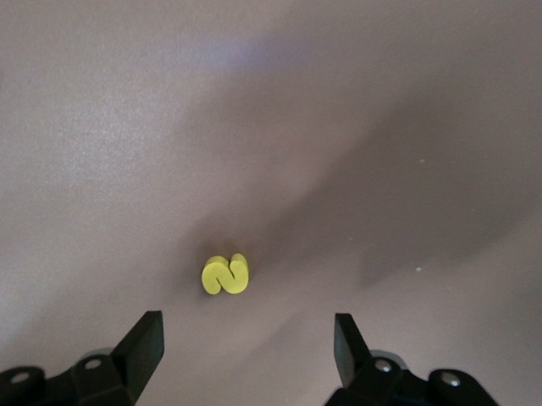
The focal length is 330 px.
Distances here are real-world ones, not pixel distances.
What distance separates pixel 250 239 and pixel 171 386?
110mm

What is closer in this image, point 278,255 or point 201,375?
point 278,255

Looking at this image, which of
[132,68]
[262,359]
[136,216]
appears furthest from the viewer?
[262,359]

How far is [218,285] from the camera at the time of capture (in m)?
0.176

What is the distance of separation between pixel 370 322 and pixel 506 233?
9.3cm

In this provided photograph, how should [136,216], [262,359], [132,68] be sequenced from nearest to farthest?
[132,68], [136,216], [262,359]

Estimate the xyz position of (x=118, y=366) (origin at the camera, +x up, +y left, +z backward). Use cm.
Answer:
(-5.7, 5.4, -11.4)

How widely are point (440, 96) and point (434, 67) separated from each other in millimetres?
14

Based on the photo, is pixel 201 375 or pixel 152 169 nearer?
pixel 152 169

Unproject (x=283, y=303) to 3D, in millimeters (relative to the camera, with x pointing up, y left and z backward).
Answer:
(-58, -6, -191)

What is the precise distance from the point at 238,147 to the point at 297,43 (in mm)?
56

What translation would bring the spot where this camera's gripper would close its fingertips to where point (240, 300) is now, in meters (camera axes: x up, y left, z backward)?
(0.004, 0.008, -0.025)

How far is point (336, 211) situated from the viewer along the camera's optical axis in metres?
0.176

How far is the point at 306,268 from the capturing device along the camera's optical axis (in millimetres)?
185

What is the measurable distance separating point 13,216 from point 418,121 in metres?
0.213

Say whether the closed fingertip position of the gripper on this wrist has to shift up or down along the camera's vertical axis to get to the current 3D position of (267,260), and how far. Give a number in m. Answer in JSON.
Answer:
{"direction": "up", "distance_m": 0.028}

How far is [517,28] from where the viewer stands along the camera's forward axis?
15.5 cm

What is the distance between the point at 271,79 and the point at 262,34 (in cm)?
2.0

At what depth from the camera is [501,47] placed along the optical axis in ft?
0.515

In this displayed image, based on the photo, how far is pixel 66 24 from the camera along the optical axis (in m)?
0.144

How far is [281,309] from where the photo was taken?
19.2cm

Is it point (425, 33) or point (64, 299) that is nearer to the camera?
point (425, 33)

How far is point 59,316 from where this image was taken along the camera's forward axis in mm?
185

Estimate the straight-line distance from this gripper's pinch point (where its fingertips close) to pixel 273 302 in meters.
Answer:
0.029

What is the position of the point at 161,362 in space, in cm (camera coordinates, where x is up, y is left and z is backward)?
(-9.6, 6.8, -19.8)

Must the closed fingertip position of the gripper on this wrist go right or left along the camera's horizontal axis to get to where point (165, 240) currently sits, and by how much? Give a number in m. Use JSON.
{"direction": "left", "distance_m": 0.047}

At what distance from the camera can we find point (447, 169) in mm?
173
